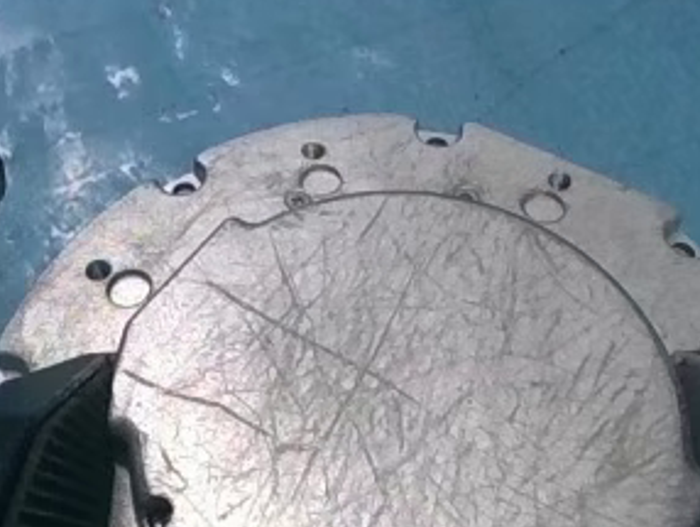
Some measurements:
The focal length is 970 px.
Input: Tell me the distance between the lid at x=397, y=449 and point x=608, y=11.
A. 0.086 meters B. 0.143 meters
Output: B
Input: How far off is point x=312, y=126 from point x=304, y=503?
A. 0.055 meters B. 0.034 meters
Output: A
Input: Range to the lid at x=397, y=449?
A. 0.095 meters B. 0.045 meters C. 0.021 meters D. 0.010 meters
Output: A
Input: Pick the nearer of point x=466, y=511 and point x=167, y=275.
A. point x=466, y=511 B. point x=167, y=275
Output: A
Input: How much is the distance from point x=466, y=511 to point x=417, y=386?
Output: 0.014 meters
Input: Between point x=167, y=275 and point x=405, y=368, how far is it?
A. 0.079 meters B. 0.050 meters C. 0.031 meters D. 0.126 meters
Output: C
Input: How far back from the lens is point x=405, y=368?
A. 0.100 meters B. 0.051 meters C. 0.026 meters
Output: A
Input: Please verify whether the lens is less than 0.06 meters from point x=417, y=386.
A. No B. Yes
Output: A
